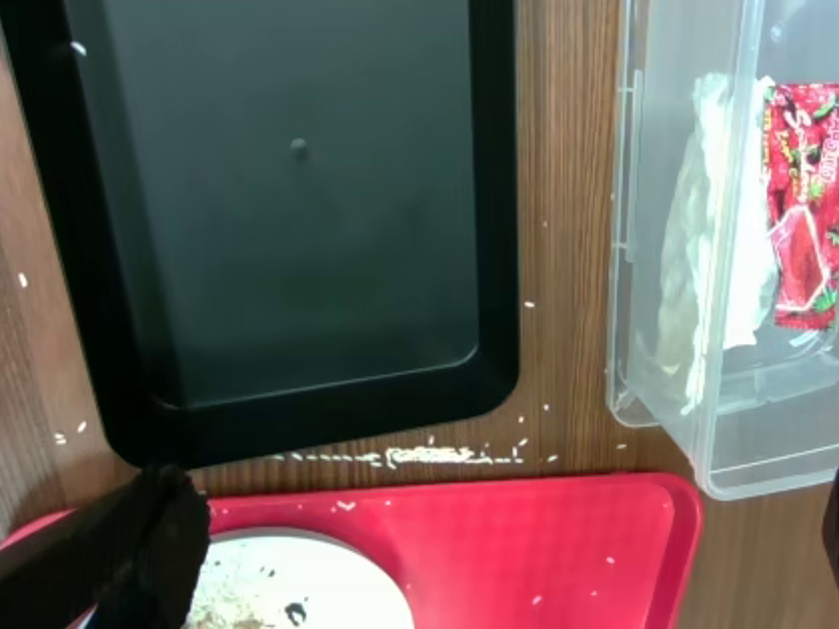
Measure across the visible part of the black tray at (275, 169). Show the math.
Physical span ~ 20.5 cm
Opposite edges: (44, 188), (514, 183)
Span in the image = sqrt((514 - 44)**2 + (188 - 183)**2) = 470 px
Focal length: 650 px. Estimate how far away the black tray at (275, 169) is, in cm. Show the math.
Depth = focal length * physical span / span in the image = 650 * 20.5 / 470 = 28.4 cm
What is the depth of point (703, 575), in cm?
48.3
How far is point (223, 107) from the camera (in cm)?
28.2
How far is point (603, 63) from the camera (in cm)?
33.4
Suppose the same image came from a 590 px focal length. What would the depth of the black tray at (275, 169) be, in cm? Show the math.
Depth = focal length * physical span / span in the image = 590 * 20.5 / 470 = 25.7 cm
